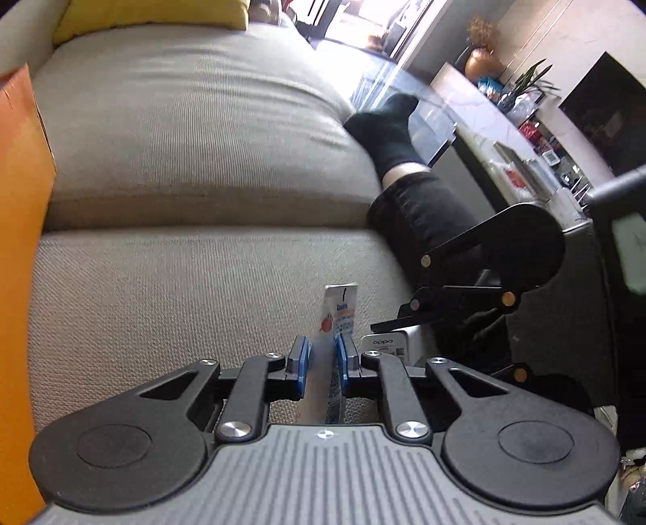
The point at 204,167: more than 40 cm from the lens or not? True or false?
False

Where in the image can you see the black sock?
391,125

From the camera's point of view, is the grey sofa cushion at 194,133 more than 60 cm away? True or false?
False

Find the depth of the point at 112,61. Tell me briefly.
Roughly 25 cm from the viewpoint.

